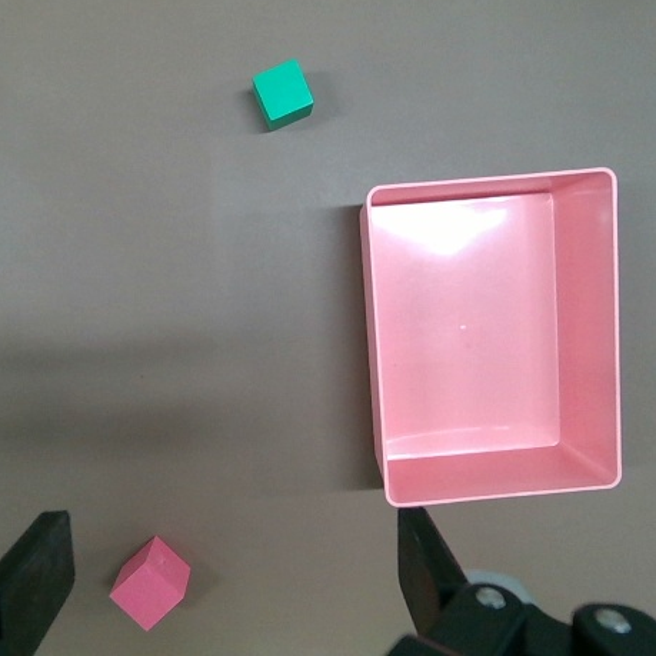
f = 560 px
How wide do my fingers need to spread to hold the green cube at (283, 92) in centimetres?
5.3 cm

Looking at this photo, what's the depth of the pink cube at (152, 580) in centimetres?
60.4 cm

